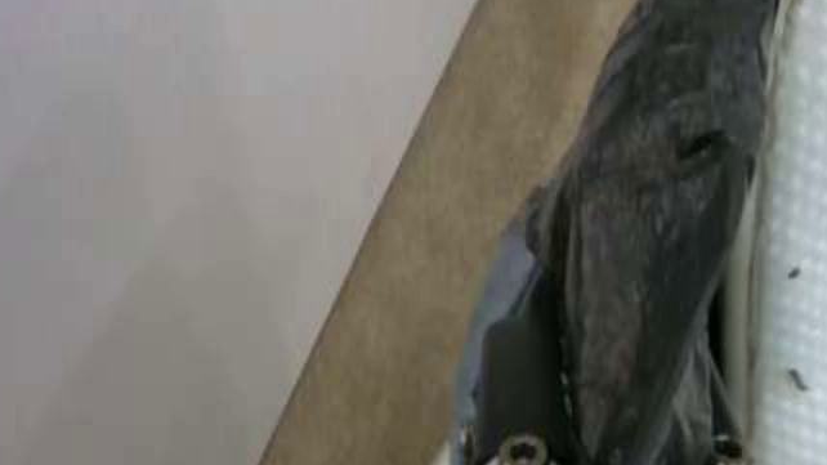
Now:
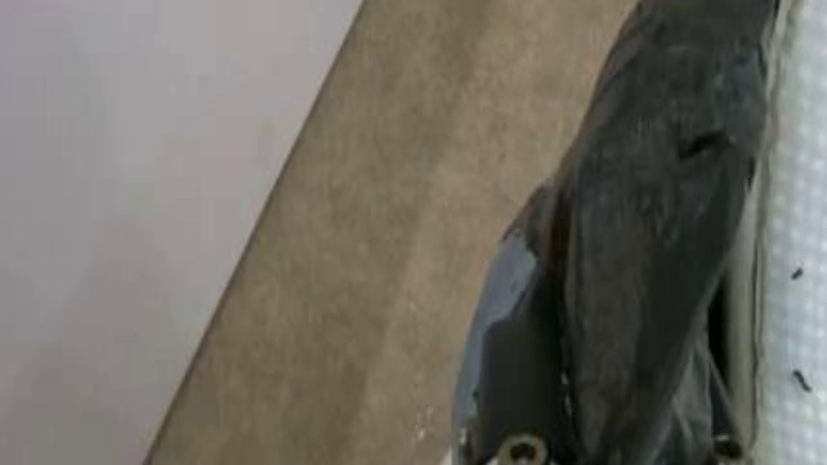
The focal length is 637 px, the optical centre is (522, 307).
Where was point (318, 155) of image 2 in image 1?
[416, 185]
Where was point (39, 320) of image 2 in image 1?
[191, 332]
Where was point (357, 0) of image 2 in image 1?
[454, 39]
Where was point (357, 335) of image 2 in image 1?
[451, 361]
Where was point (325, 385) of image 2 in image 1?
[420, 407]
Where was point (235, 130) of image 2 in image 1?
[350, 161]
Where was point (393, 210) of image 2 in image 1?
[485, 242]
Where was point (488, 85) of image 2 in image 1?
[576, 125]
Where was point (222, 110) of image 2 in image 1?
[342, 142]
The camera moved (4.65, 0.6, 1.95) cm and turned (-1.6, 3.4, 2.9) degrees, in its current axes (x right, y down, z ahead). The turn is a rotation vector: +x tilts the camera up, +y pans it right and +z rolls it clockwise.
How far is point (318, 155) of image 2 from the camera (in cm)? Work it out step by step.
Match in image 1: (416, 185)
Lens distortion: small, but non-square pixels can throw off triangulation
Depth: about 61.6 cm
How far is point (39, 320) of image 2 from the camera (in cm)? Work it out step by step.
Match in image 1: (191, 332)
Lens distortion: small
Without the rotation = (191, 332) rotated by (1.6, -3.4, -2.9) degrees = (143, 333)
Parallax in x = 143 - 39 = 104 px
Pixels from centre = 143 - 522 = -379 px
Depth = (focal length * move right - pixels from centre * move ahead) / parallax = (637 * 4.65 - (-379) * 1.95) / 104 = (2962.05 - (-739.05)) / 104 = 3701.1 / 104 = 35.6 cm
